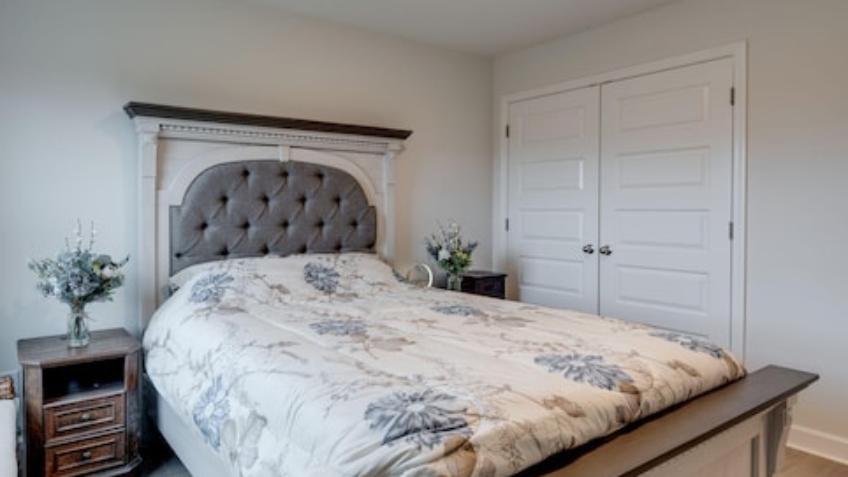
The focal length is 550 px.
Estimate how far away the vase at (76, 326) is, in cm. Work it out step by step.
Opposite edges: (78, 305), (78, 347)
Physical size ≈ 18.5 cm
Size in pixels = 347 - 305 = 42 px
Distance = focal length · physical size / size in pixels = 550 · 18.5 / 42 = 242.3 cm
